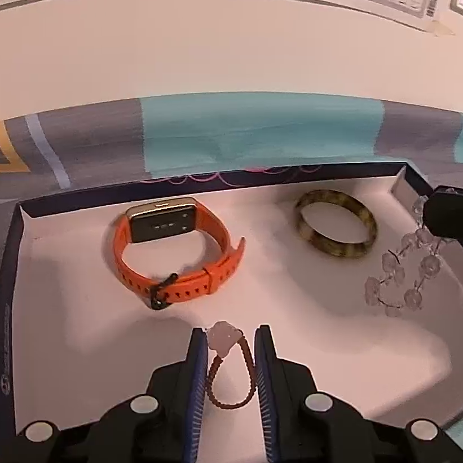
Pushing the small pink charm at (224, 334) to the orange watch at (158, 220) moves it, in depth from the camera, farther
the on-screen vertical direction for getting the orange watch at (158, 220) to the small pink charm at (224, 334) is down
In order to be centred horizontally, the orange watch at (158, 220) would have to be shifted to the right.
